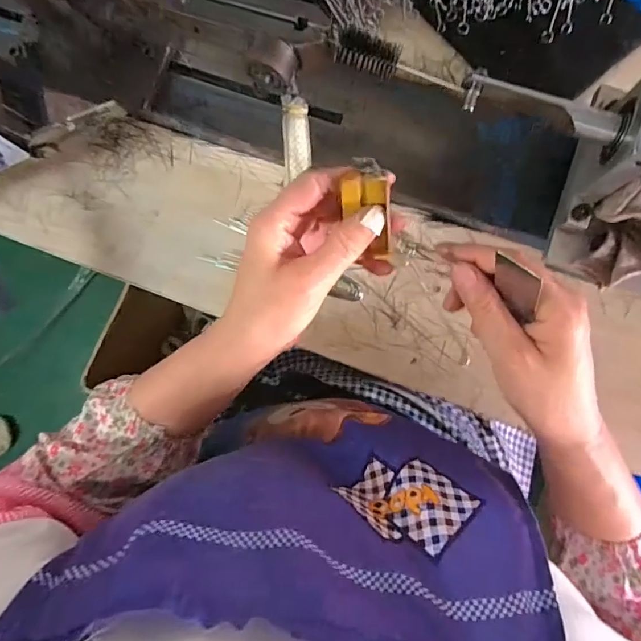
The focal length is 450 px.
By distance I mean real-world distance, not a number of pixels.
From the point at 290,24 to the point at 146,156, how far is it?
0.25 meters

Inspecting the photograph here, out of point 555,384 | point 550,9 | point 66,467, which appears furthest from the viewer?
point 550,9

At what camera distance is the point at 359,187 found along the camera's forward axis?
0.815ft

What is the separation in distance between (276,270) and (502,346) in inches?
5.31

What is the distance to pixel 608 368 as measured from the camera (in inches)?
16.61

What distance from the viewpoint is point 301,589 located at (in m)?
0.19

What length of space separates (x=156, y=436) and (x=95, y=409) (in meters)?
0.04

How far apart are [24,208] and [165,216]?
15.3 cm

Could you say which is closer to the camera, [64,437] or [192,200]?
[64,437]

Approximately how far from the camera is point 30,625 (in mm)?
193

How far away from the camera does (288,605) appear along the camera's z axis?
0.19 meters

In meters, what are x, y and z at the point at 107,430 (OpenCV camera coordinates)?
(-0.134, 0.067, 0.315)

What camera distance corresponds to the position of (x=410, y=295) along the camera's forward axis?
422mm

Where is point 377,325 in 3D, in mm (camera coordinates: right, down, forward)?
(56, 1, 429)

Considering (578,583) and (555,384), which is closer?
(555,384)

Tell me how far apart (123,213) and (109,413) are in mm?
238

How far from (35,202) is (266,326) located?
0.37 meters

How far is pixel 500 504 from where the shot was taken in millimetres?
249

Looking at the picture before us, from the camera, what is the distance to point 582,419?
0.26 m

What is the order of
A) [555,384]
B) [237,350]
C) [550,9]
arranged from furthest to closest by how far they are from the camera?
[550,9]
[237,350]
[555,384]

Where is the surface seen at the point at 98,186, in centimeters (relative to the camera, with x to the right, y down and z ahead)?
(-22.3, -14.1, 47.3)

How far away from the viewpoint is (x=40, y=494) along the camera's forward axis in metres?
0.30

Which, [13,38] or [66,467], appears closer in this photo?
[66,467]
